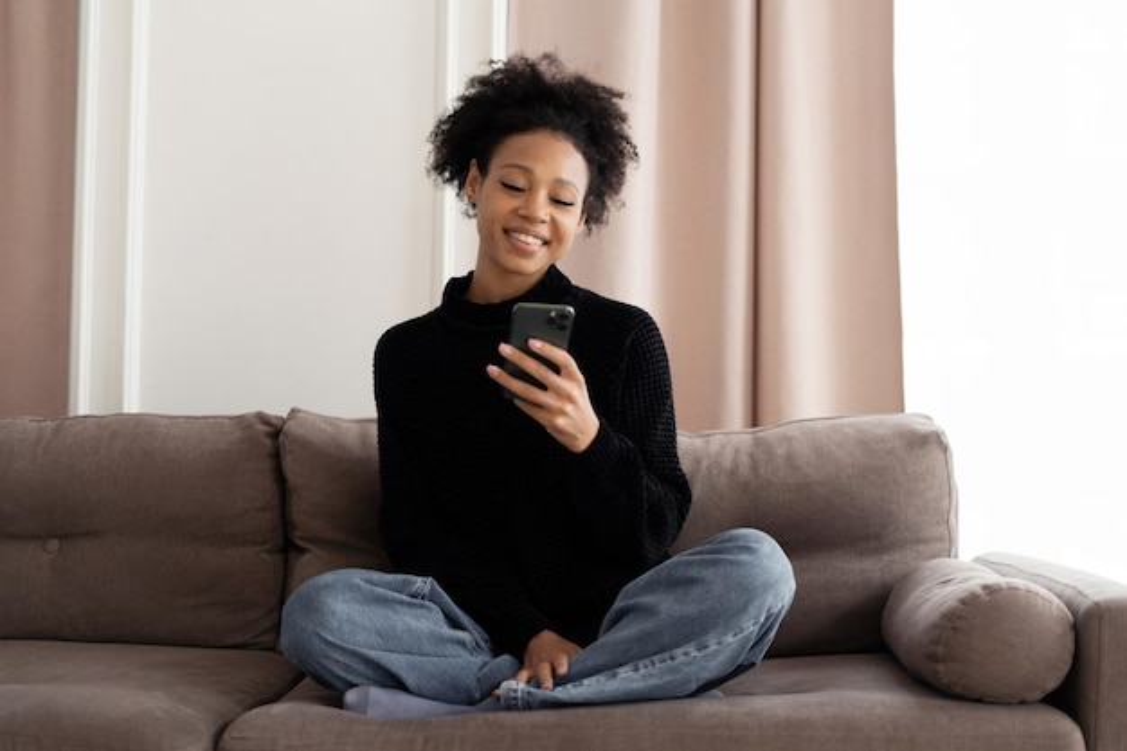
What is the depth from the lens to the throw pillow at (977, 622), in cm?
163.3
